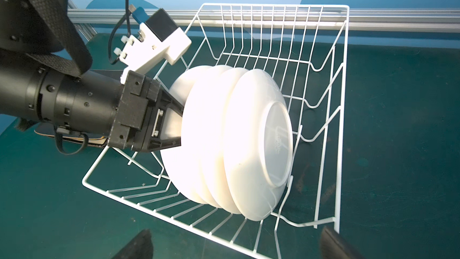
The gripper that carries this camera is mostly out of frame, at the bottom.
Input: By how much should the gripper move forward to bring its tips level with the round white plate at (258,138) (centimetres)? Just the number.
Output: 12.4
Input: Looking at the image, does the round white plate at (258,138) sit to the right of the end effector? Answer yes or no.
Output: yes
